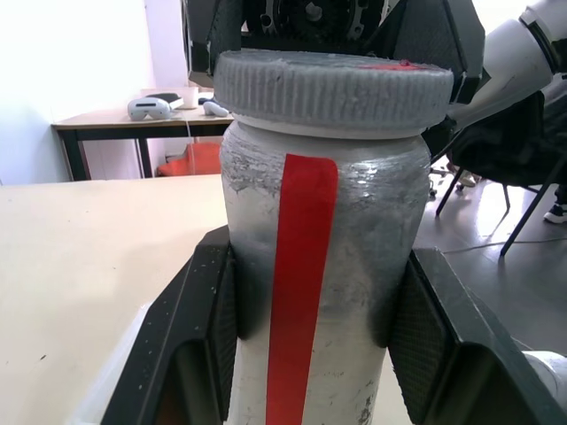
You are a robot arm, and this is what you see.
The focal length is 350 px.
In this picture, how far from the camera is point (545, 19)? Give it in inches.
10.5 inches
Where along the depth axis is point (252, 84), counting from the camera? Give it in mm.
60 millimeters
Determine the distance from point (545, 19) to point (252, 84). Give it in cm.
32.1 centimeters
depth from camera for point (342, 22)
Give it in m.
0.132 meters
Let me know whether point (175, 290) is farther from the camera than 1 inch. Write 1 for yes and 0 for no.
1
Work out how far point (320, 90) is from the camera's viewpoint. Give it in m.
0.057 meters
